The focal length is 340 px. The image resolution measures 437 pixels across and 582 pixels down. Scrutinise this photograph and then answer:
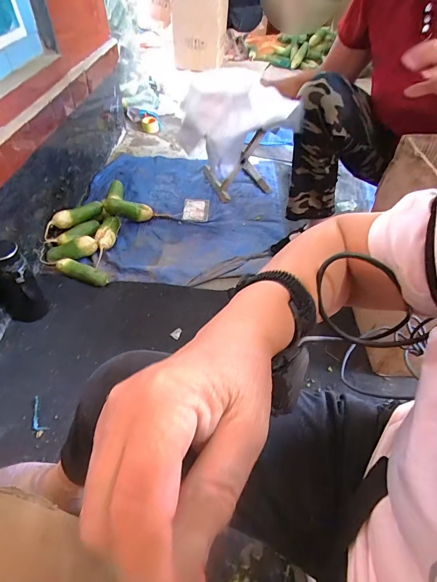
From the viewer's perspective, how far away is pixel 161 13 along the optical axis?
213.3 centimetres

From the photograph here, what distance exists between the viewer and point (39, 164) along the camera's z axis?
102.5 cm

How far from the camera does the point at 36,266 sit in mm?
1034

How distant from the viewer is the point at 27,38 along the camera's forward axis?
91.6 cm

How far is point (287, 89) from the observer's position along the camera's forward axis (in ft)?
2.87

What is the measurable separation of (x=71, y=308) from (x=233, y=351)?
3.015 feet

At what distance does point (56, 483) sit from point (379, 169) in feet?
3.42

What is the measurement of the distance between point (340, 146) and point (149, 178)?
2.588 feet

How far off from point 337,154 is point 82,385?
0.87 meters

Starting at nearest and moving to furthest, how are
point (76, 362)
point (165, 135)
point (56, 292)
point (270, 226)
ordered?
point (76, 362) → point (56, 292) → point (270, 226) → point (165, 135)

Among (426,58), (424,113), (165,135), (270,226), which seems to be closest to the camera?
(426,58)

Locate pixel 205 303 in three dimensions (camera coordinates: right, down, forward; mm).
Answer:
(-38, 36, 1021)

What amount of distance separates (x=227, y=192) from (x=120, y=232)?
44.3cm

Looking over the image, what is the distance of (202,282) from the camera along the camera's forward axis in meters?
1.07

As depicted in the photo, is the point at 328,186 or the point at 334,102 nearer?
the point at 334,102

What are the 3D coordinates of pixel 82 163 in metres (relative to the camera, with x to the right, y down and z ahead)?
(-0.518, -0.484, 1.299)

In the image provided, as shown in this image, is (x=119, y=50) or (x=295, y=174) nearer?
(x=295, y=174)

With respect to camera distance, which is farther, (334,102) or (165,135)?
(165,135)

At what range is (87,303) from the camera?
3.231 feet

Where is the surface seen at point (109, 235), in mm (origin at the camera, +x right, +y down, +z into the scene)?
(-357, -182, 1116)

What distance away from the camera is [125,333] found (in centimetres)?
95.1

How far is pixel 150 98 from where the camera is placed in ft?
5.20

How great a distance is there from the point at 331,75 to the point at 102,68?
101.2cm
